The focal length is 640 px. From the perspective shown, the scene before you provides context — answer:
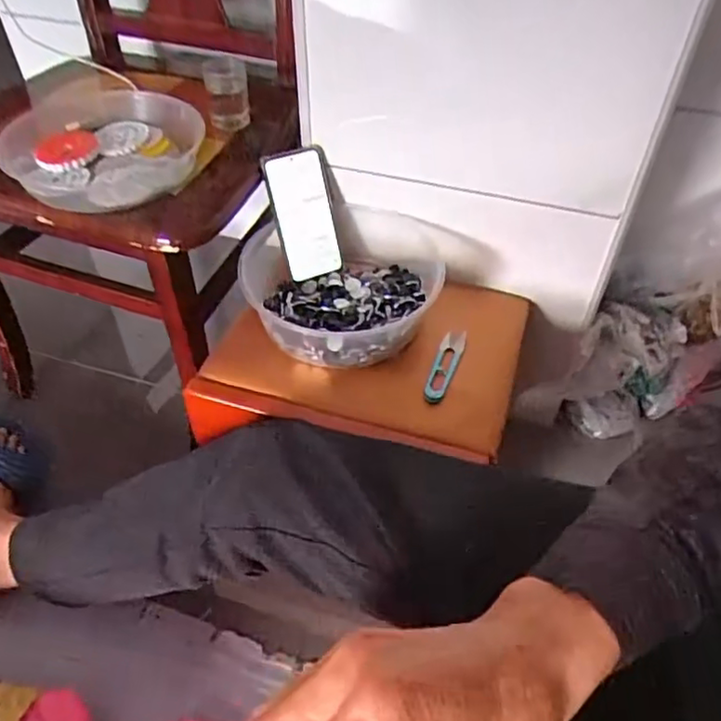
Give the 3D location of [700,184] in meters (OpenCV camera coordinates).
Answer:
(0.492, -0.255, 0.926)

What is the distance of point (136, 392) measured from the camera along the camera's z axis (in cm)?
106.4

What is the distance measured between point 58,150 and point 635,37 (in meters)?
0.62

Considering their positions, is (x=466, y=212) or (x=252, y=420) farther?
(x=466, y=212)

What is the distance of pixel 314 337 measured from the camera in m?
0.68

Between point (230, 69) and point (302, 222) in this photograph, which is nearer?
point (230, 69)

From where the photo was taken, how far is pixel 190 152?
735 mm

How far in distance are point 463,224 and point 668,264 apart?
1.089 feet

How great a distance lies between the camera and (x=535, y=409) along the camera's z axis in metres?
0.96

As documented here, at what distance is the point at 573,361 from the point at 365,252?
12.95 inches

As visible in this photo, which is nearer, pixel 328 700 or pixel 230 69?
pixel 328 700

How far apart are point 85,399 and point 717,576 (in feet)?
3.16

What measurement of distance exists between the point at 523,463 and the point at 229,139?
0.64 metres

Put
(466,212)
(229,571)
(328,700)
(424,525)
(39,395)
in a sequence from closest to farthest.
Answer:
1. (328,700)
2. (424,525)
3. (229,571)
4. (466,212)
5. (39,395)

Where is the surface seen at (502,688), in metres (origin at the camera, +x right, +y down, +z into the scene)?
(0.057, 0.131, 0.255)

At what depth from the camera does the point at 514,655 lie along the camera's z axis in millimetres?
268

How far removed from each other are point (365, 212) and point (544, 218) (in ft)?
0.72

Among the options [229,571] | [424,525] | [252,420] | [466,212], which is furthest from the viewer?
[466,212]

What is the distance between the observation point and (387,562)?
51.6 cm

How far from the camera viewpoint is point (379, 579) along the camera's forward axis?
0.52 metres

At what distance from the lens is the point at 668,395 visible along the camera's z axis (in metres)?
0.99

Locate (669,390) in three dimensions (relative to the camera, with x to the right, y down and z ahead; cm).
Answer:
(47.6, 4.7, 98.5)

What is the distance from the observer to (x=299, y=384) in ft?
2.49
